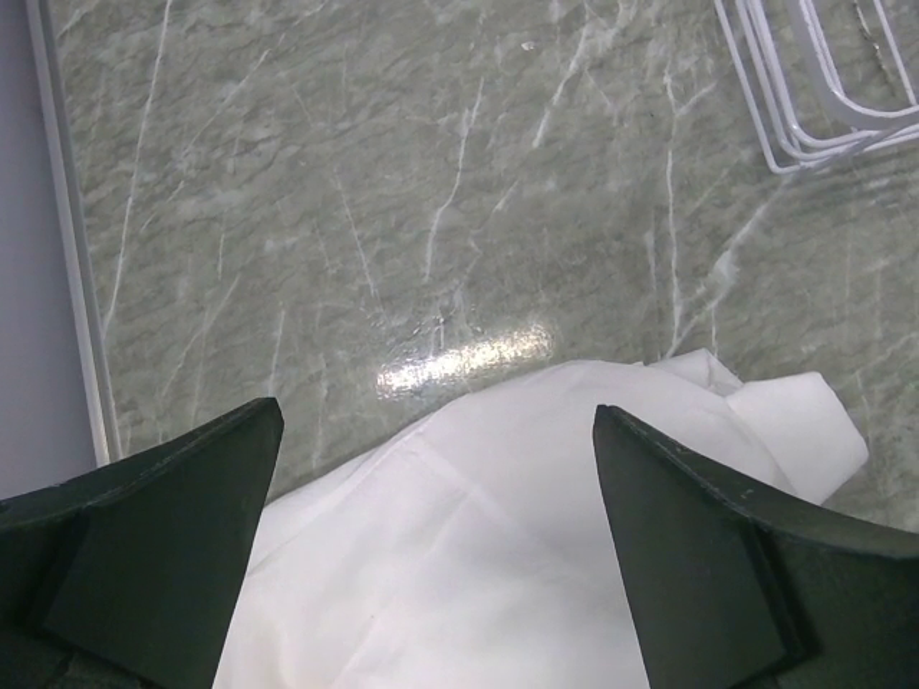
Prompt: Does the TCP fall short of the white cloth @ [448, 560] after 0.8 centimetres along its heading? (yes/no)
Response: Yes

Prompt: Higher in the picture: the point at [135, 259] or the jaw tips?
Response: The point at [135, 259]

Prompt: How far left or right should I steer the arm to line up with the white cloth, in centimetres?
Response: 0.1 centimetres right

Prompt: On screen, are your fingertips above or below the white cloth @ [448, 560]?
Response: Above

